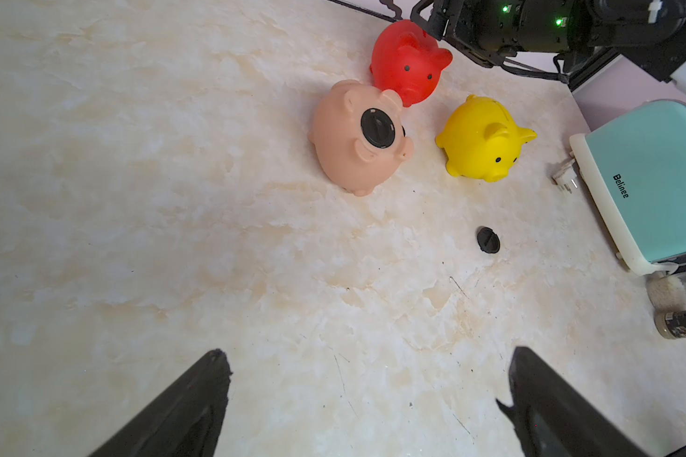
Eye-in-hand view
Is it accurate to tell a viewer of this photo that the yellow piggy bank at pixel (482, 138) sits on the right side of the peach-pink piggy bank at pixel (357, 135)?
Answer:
Yes
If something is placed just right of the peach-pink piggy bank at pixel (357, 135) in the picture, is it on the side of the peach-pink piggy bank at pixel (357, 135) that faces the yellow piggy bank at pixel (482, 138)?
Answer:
Yes
